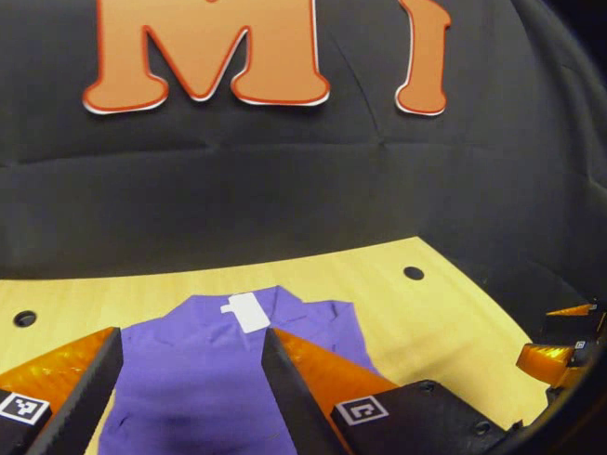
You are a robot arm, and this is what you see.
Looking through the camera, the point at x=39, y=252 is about 40 centimeters away.
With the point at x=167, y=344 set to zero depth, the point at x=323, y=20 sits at -8 centimeters.
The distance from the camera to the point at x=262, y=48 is 34 centimeters.
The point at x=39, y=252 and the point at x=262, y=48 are 58 centimeters apart.
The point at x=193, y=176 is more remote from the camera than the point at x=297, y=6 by 13 centimeters.
